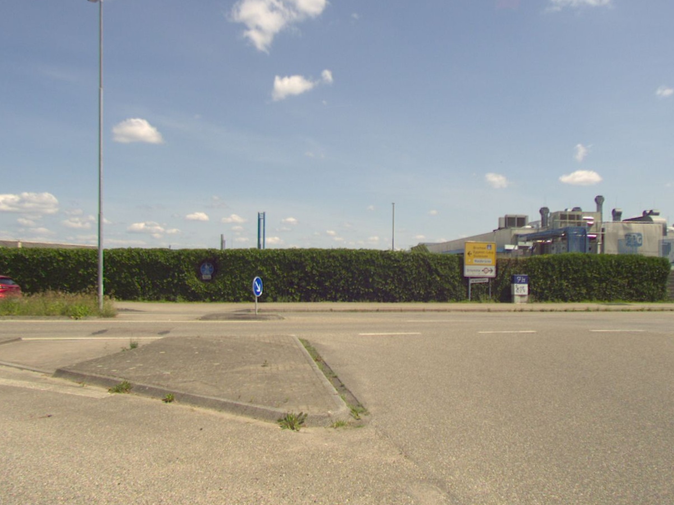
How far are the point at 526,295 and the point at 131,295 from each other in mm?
19093

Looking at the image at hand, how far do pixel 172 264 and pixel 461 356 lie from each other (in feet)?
62.0

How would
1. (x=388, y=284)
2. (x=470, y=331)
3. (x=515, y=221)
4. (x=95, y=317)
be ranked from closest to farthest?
(x=470, y=331) → (x=95, y=317) → (x=388, y=284) → (x=515, y=221)

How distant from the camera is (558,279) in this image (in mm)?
28854

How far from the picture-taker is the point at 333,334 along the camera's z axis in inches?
561

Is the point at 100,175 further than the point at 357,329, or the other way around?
the point at 100,175

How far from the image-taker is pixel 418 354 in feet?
34.1

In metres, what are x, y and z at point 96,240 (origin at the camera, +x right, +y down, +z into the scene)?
(-7.47, -0.36, 17.49)

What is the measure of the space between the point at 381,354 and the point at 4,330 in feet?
34.0

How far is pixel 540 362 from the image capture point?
9.28 m

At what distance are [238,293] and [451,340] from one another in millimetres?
15428

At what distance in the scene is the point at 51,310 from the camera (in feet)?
55.0

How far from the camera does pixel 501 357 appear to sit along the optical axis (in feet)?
32.5

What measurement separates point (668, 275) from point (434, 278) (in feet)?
45.5

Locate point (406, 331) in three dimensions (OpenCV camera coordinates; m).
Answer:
(1.88, 2.05, 14.98)

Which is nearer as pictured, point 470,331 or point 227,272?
point 470,331

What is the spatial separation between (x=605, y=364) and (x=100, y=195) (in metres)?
15.1

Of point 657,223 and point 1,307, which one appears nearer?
point 1,307

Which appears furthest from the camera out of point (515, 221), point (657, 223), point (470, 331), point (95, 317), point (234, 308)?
point (515, 221)

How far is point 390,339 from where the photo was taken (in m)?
13.0

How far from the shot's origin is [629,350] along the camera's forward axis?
35.1ft

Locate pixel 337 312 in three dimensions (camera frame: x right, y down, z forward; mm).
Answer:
(31, 2485, 23750)

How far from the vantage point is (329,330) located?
15.2 metres
